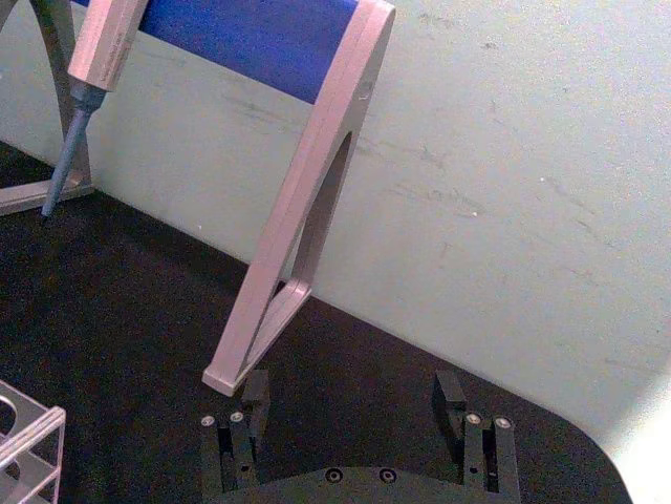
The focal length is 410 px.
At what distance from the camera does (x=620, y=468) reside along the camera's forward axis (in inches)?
16.84

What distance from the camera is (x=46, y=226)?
39.3 centimetres

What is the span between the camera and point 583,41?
315 millimetres

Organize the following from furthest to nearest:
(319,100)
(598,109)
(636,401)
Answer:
(636,401)
(598,109)
(319,100)

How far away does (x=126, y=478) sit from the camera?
229 millimetres

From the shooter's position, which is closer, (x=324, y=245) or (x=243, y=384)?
(x=243, y=384)

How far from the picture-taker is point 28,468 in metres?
0.179

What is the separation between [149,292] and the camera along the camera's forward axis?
0.363m

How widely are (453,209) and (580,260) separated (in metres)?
0.122

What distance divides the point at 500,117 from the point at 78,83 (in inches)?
12.57

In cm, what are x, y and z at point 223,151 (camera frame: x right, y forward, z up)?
(-11.5, 43.5, 10.6)

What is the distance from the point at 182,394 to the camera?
287 mm

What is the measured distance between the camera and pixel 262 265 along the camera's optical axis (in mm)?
279

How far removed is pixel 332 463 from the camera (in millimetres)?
283

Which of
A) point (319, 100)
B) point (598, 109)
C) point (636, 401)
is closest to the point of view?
point (319, 100)

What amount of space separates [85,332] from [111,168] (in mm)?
250

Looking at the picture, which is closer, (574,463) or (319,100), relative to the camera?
(319,100)

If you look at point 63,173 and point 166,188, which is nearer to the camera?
point 63,173

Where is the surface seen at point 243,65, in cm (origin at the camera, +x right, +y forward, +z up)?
(-5.8, 26.9, 12.2)

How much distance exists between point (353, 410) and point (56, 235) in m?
0.317

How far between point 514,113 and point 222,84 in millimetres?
276

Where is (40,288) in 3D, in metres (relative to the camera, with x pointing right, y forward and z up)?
(-0.231, 0.323, -0.028)

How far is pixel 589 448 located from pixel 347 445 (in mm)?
260
